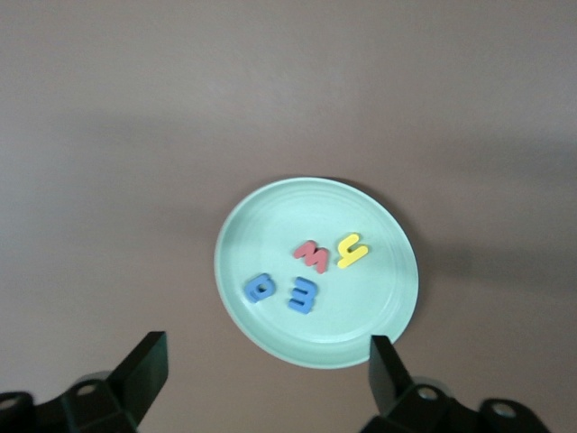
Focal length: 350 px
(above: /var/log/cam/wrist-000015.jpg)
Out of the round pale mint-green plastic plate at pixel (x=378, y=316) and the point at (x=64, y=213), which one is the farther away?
point at (x=64, y=213)
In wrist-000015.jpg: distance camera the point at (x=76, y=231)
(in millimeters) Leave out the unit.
436
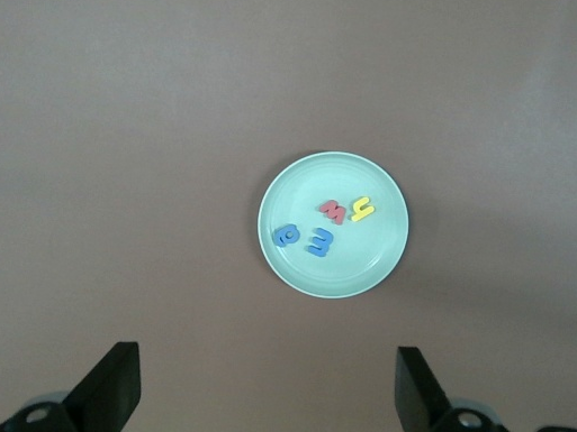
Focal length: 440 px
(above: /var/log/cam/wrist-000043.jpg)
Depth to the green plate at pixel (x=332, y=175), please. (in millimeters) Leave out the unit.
585
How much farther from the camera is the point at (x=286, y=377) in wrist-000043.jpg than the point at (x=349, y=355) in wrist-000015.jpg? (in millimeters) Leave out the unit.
297
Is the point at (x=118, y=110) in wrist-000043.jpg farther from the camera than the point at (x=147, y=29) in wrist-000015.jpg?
Yes
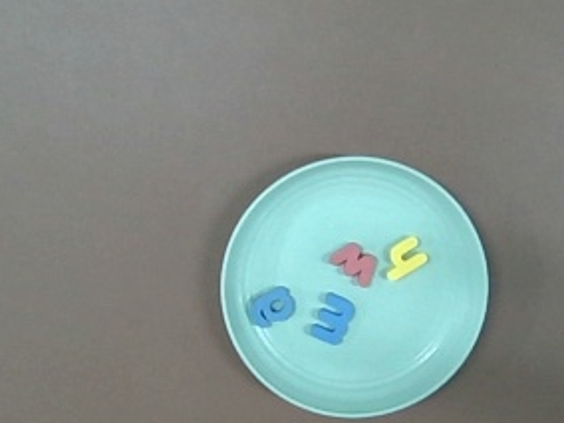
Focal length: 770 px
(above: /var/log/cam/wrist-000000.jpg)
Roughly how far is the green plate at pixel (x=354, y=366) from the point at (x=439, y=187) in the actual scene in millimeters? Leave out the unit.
155
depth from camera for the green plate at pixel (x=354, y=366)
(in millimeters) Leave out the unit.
597
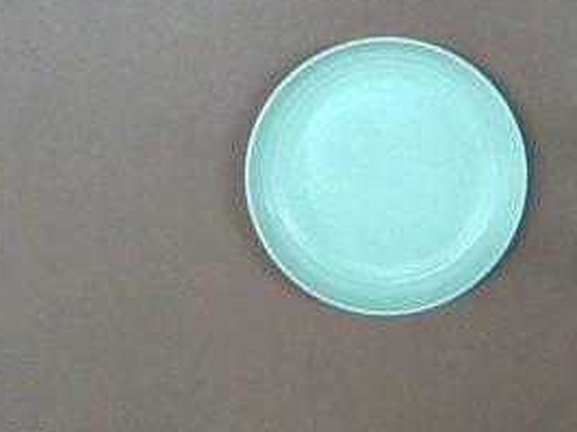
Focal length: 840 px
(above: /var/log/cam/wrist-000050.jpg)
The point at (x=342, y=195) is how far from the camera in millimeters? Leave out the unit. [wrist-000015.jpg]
321
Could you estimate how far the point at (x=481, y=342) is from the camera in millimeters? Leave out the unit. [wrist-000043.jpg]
630
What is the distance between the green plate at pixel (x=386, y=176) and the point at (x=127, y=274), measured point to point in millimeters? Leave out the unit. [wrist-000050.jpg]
212
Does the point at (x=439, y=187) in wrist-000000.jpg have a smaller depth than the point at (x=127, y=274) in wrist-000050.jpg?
Yes
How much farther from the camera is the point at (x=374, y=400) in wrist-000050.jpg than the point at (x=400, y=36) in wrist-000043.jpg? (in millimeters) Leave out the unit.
100
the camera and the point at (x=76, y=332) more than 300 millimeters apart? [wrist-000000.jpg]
Yes
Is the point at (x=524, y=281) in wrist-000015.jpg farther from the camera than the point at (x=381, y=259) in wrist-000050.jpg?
No
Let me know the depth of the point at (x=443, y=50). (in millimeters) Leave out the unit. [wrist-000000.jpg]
577
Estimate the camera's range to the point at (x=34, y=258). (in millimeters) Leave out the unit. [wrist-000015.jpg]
468
